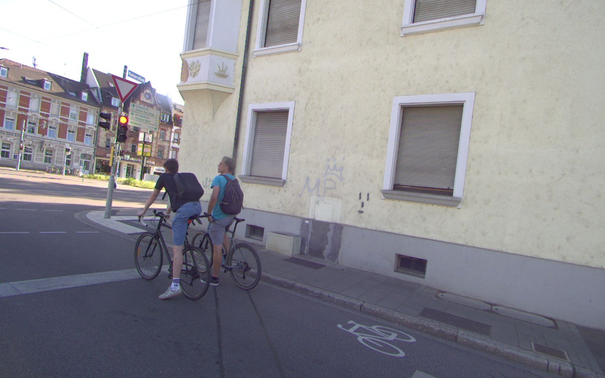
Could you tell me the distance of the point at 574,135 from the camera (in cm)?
527

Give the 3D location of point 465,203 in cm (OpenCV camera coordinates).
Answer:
(303, 26, 600)

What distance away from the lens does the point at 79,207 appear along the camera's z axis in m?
12.2

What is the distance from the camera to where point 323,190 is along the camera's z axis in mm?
7583

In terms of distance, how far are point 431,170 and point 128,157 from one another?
200 feet

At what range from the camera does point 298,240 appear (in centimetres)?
750

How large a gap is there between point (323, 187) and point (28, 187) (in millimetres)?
17085

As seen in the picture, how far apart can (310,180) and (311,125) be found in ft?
4.19

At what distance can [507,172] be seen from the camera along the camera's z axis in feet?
18.8

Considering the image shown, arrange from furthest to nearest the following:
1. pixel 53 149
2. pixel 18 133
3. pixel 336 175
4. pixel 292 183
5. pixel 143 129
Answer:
1. pixel 53 149
2. pixel 18 133
3. pixel 143 129
4. pixel 292 183
5. pixel 336 175

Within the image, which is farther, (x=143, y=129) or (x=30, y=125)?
(x=30, y=125)

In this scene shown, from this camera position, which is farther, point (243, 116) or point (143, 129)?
point (143, 129)

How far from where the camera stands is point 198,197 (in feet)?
14.4

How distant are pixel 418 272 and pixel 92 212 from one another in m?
10.7

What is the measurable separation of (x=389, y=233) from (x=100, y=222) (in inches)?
324

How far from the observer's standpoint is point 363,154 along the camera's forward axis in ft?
23.3

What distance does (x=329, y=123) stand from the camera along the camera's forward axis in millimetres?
7604

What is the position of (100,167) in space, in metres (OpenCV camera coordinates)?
(-35.44, -3.59, 57.45)

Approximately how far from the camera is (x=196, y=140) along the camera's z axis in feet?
32.9

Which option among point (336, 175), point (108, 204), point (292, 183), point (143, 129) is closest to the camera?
point (336, 175)

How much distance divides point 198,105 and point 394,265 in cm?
716

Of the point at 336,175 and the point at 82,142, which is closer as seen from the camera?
the point at 336,175

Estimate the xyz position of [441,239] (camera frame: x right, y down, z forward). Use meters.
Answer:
(2.66, 0.93, 6.18)
